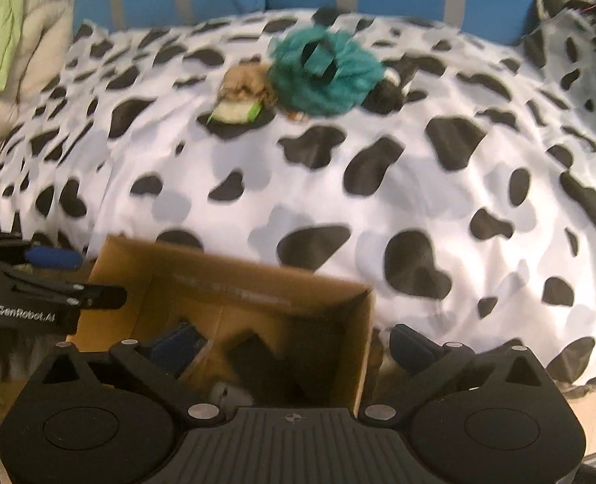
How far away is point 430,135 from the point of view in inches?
11.39

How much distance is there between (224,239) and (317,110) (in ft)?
0.566

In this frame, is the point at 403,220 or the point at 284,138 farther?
the point at 284,138

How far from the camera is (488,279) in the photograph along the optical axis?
231 mm

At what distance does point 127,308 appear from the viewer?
292mm

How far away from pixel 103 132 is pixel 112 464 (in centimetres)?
47.1

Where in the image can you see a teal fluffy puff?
(325, 75)

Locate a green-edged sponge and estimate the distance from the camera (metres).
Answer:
(234,113), 0.328 metres

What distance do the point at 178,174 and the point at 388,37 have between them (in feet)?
1.418

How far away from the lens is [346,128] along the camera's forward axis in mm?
308

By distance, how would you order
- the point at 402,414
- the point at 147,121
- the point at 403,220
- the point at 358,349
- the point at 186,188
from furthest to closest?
the point at 147,121 → the point at 186,188 → the point at 403,220 → the point at 358,349 → the point at 402,414

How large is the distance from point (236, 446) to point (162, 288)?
33.6cm

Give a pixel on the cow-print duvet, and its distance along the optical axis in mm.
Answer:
[377, 167], 276 mm

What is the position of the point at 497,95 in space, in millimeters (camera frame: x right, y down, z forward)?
(278, -207, 315)

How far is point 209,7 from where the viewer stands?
0.531 meters

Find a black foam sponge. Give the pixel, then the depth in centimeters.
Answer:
(265, 360), 31.9 centimeters

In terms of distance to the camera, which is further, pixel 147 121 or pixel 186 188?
pixel 147 121

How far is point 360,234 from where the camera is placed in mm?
260

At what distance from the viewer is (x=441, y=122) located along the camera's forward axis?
0.294 m

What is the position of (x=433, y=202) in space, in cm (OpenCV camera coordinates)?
(12.1, -3.6, 24.9)

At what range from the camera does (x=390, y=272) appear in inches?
9.94
